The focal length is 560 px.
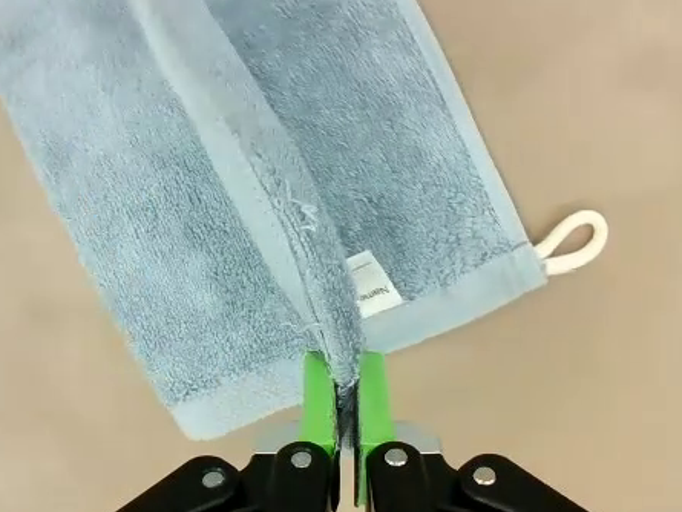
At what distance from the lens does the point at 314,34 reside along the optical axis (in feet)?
0.647

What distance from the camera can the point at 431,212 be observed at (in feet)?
0.701

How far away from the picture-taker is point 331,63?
0.200m

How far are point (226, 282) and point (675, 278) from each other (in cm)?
19.5

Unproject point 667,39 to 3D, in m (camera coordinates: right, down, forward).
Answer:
(0.132, -0.087, 0.186)

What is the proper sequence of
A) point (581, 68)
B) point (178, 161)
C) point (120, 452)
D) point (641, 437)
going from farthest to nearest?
point (120, 452) → point (641, 437) → point (178, 161) → point (581, 68)

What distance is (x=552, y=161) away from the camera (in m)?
0.205

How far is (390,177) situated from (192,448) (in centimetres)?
16.4

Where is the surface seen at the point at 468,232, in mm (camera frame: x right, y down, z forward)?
(50, -9, 215)

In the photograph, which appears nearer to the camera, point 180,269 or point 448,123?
point 448,123

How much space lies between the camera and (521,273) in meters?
0.218

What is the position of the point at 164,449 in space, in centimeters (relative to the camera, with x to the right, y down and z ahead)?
(-8.9, 9.9, 26.2)

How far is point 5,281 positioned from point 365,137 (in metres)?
0.189

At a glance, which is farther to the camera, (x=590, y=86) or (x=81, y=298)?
(x=81, y=298)

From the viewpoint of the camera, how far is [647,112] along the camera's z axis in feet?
0.640

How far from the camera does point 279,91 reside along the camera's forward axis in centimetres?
20.5

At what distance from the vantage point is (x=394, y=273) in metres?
0.222

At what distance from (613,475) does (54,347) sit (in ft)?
0.951

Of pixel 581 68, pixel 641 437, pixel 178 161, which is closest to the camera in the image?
pixel 581 68

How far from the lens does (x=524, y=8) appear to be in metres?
0.188

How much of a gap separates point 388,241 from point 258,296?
59mm

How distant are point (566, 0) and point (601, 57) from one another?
0.026 m

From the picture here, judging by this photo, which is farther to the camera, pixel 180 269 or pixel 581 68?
pixel 180 269
